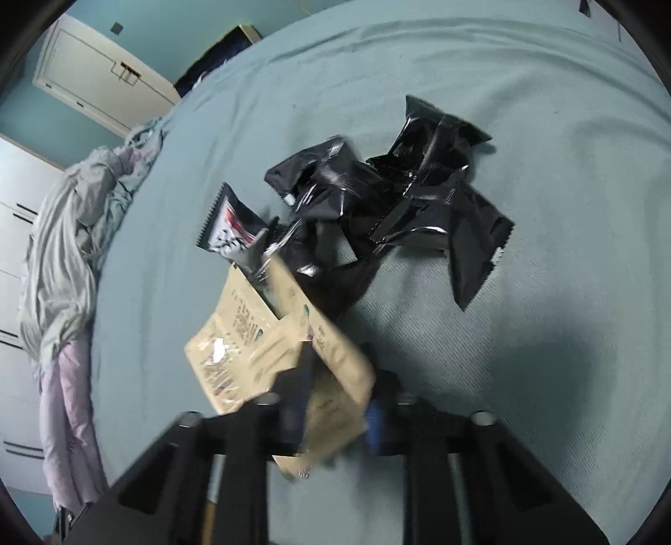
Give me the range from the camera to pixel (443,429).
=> The camera is 6.6 centimeters from pixel (443,429).
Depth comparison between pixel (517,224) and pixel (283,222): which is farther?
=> Pixel (283,222), it's more distant.
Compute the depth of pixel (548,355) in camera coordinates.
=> Around 8.8 centimeters.
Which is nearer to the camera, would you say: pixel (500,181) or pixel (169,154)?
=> That's pixel (500,181).
